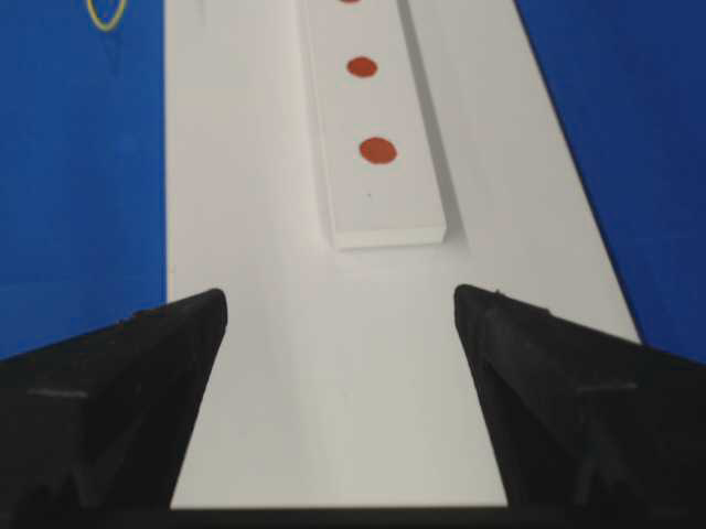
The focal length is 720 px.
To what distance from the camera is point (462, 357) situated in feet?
1.057

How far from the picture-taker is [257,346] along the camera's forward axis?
330 mm

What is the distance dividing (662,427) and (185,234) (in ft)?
1.016

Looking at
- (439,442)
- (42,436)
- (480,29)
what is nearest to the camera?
(42,436)

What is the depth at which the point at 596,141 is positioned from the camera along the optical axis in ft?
1.281

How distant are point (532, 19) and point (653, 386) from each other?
40.0 centimetres

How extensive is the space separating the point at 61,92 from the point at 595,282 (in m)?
0.315

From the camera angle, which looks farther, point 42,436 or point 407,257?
point 407,257

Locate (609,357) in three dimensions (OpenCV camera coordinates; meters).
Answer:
(0.034, 0.011, 0.093)

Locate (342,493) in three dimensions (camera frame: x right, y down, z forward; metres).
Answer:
(-0.002, 0.090, 0.295)

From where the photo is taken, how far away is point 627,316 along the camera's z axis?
0.329 metres

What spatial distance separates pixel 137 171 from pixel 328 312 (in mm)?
135

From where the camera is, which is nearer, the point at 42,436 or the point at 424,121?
the point at 42,436

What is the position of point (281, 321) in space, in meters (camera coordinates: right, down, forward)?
(-0.031, 0.022, 0.336)

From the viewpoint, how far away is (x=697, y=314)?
0.337m

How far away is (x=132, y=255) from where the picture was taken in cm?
35.7

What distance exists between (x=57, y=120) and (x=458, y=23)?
24.2 centimetres

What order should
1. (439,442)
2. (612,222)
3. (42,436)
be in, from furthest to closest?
(612,222) → (439,442) → (42,436)

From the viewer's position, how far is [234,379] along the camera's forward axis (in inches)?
12.71

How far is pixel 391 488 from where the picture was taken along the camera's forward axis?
29.5 cm

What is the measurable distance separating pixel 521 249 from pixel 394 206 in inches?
2.57

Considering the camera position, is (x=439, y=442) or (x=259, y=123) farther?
(x=259, y=123)

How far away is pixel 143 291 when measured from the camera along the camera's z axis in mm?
346
